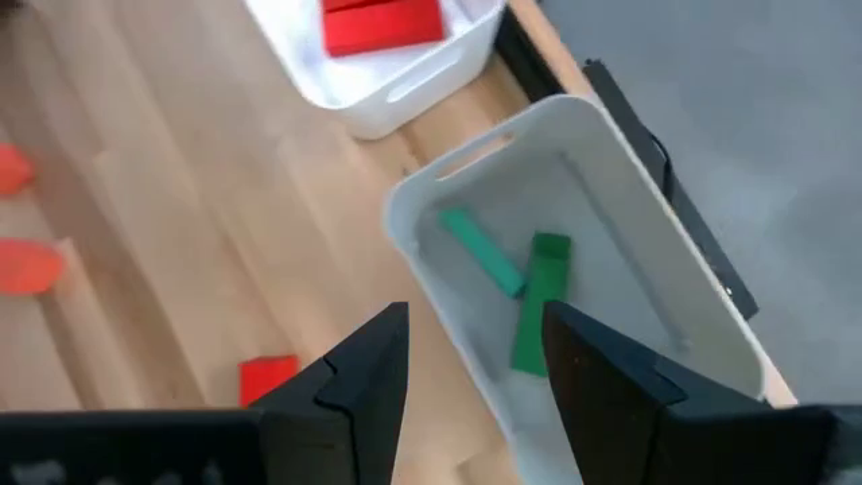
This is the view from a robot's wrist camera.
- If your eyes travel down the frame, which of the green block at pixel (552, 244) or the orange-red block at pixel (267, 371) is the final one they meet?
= the orange-red block
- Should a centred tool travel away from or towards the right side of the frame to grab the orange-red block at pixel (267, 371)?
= away from
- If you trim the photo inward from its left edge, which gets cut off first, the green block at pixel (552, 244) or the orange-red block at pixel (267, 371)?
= the orange-red block
